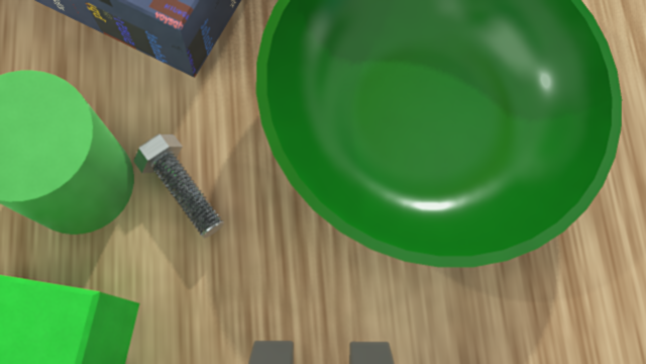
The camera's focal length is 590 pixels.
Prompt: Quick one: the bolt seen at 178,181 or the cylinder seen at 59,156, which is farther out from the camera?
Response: the bolt

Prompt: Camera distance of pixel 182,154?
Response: 18.5 cm

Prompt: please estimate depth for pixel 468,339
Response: 17.7 cm

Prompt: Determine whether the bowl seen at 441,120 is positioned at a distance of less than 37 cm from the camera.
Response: yes

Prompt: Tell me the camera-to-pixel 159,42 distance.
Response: 17.7 cm

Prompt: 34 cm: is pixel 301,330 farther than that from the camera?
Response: no

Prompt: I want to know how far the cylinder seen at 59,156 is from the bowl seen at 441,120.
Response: 11.4 cm

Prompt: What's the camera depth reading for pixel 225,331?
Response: 17.2 cm

